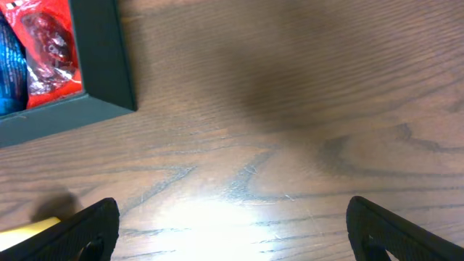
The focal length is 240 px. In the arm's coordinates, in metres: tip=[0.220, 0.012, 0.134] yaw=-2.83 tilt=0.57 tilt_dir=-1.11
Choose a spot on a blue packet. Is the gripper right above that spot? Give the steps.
Blue packet: at (13, 84)
Spot straight below the gripper: (244, 183)
Error right in the picture ≈ -0.245 m
Error up in the picture ≈ 0.101 m
Picture right, in the arm's axes = (cos(yaw), sin(yaw)) = (cos(-2.83), sin(-2.83)) = (-0.952, -0.307)
Picture up, in the arm's axes = (-sin(yaw), cos(yaw)) = (0.307, -0.952)
Move = error right × picture right + error up × picture up = -0.245 × (-0.952, -0.307) + 0.101 × (0.307, -0.952) = (0.264, -0.021) m
Goal = tip + move = (0.220, 0.012) + (0.264, -0.021) = (0.484, -0.009) m
Length of the move = √(0.264² + (-0.021)²) = 0.265 m
Lined up (within 0.02 m)? 0.265 ≥ 0.02, so no
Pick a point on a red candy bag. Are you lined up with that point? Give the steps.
Red candy bag: at (38, 17)
Spot straight below the gripper: (244, 183)
Error right in the picture ≈ -0.198 m
Error up in the picture ≈ 0.158 m
Picture right, in the arm's axes = (cos(yaw), sin(yaw)) = (cos(-2.83), sin(-2.83)) = (-0.952, -0.307)
Picture up, in the arm's axes = (-sin(yaw), cos(yaw)) = (0.307, -0.952)
Move = error right × picture right + error up × picture up = -0.198 × (-0.952, -0.307) + 0.158 × (0.307, -0.952) = (0.237, -0.090) m
Goal = tip + move = (0.220, 0.012) + (0.237, -0.090) = (0.457, -0.078) m
Length of the move = √(0.237² + (-0.090)²) = 0.254 m
Lined up (within 0.02 m)? 0.254 ≥ 0.02, so no
